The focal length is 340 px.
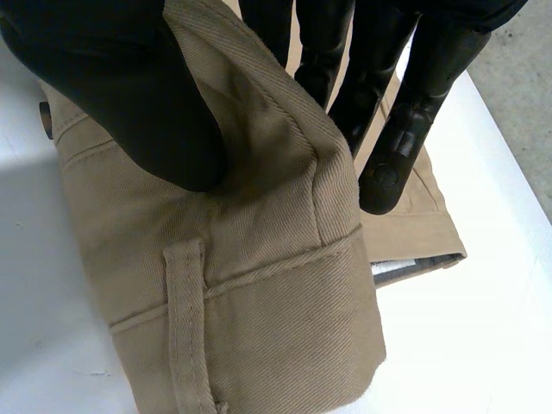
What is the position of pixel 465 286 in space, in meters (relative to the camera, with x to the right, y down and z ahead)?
(0.189, 0.081, 0.331)

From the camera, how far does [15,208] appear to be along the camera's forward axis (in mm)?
135

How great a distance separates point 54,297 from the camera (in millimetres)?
133

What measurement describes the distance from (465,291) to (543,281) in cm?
24.6

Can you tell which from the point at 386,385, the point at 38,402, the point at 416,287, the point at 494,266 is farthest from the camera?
the point at 494,266

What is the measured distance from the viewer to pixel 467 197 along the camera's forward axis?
411 mm

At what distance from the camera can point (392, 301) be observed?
25.7cm

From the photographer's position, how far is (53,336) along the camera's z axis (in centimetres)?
12.8

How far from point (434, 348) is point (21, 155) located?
299 mm

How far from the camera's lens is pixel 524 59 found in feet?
1.846

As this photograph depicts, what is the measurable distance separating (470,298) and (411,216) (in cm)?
11.0

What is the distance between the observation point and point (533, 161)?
601 millimetres

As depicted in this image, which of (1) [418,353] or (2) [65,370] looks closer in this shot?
(2) [65,370]

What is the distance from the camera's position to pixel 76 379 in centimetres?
12.8

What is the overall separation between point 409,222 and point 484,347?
0.466 ft

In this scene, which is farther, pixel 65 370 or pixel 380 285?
pixel 380 285

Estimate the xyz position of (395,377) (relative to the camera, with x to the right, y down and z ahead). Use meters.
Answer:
(0.084, 0.119, 0.232)
